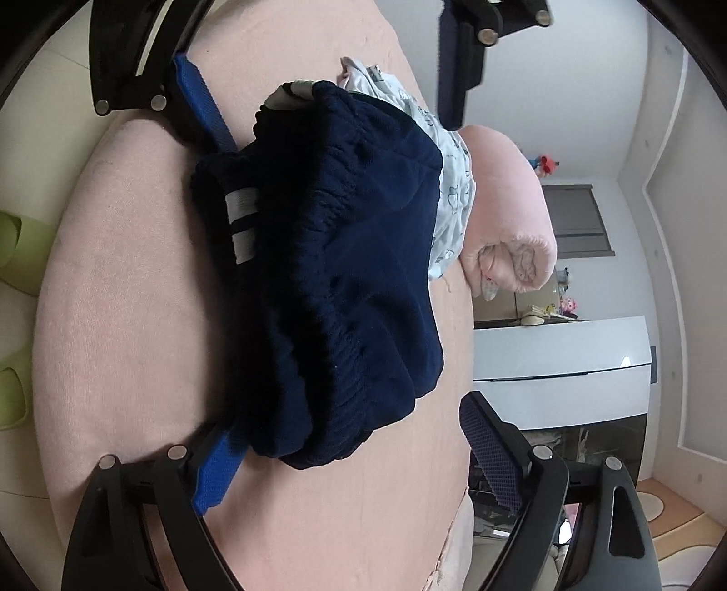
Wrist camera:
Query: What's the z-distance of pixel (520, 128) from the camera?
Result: About 164.0 cm.
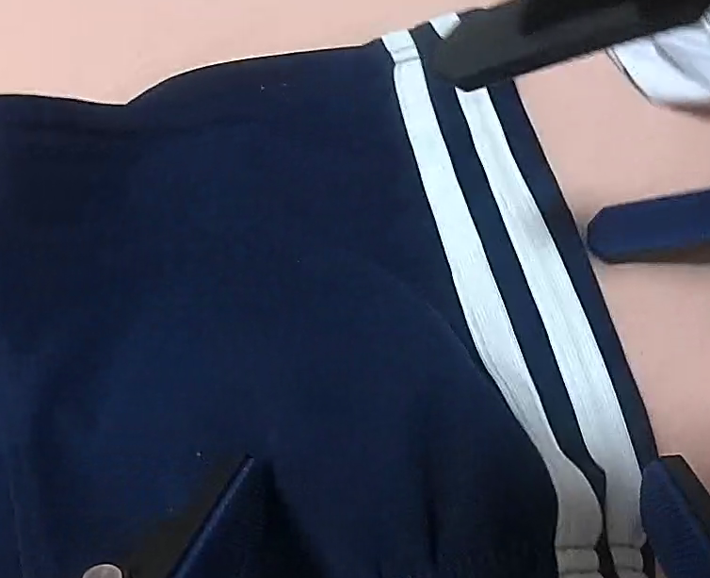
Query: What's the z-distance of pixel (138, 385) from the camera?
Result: About 15.4 cm.
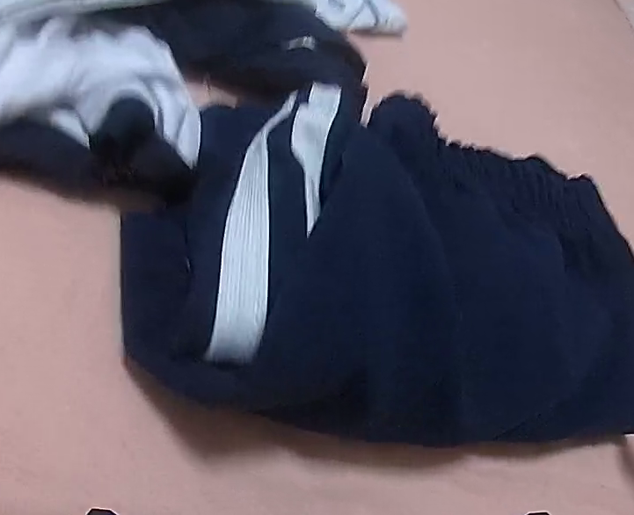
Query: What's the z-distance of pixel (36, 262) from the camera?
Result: About 13.2 cm.
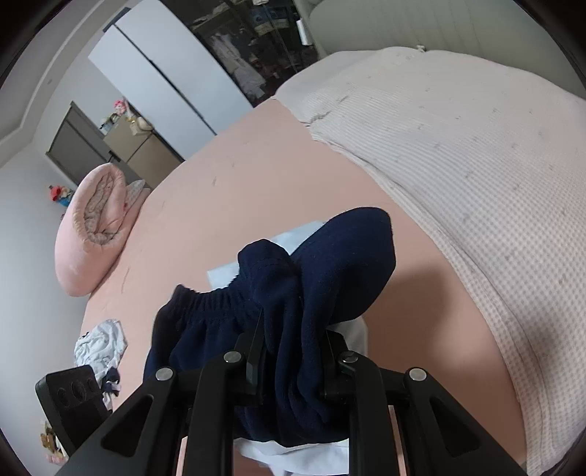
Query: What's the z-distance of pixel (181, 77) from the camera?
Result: About 113.7 cm.
